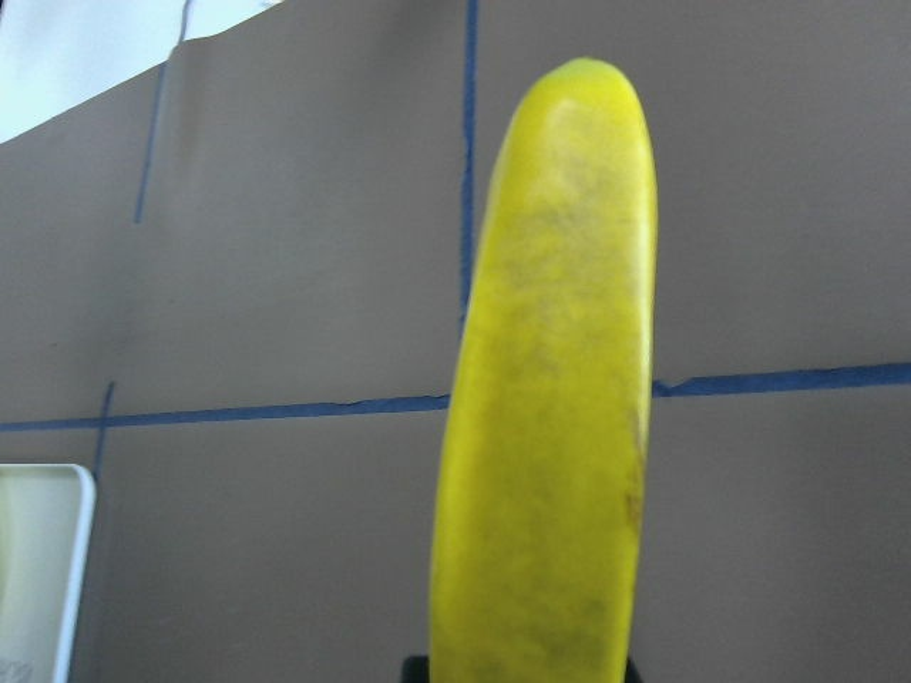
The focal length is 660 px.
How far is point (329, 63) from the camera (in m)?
0.576
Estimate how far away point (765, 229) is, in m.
0.350
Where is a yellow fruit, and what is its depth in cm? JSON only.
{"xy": [538, 497], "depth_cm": 10.5}
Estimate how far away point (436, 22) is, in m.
0.518
